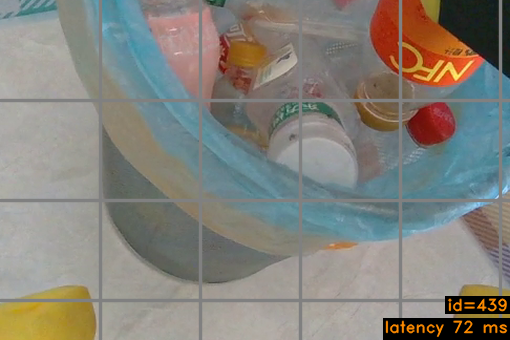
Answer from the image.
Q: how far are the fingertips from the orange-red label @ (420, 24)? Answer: 13.0 cm
